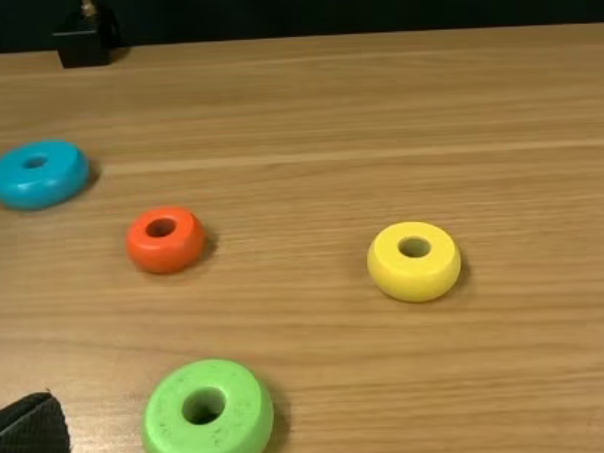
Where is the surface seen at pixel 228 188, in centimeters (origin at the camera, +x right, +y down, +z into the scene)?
(-4.9, -2.6, 39.1)

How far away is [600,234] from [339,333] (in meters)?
0.168

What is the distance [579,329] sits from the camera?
27.5cm

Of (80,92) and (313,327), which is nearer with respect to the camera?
(313,327)

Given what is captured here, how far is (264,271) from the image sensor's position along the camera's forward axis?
0.327 meters

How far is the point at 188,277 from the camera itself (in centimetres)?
32.8

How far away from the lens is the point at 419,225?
1.028 ft

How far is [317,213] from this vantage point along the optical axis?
36.3 centimetres

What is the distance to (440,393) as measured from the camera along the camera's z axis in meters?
0.256

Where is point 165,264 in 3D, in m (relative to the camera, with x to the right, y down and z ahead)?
(-0.075, 0.021, 0.323)

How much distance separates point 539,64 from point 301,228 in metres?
0.304

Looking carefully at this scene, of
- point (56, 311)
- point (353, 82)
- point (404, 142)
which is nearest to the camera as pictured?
point (56, 311)

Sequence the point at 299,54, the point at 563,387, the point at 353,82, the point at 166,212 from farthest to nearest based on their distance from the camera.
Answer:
the point at 299,54 > the point at 353,82 > the point at 166,212 > the point at 563,387

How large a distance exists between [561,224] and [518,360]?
4.36 inches

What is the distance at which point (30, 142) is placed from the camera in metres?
0.462

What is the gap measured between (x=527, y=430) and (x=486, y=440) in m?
0.019

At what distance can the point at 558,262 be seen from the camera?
312 mm

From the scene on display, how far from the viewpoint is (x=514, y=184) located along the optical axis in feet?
1.215

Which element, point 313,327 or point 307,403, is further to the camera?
point 313,327

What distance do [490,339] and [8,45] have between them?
2.308ft

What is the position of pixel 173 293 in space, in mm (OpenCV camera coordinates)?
(-69, 37, 319)

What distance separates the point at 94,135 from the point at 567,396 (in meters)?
0.384
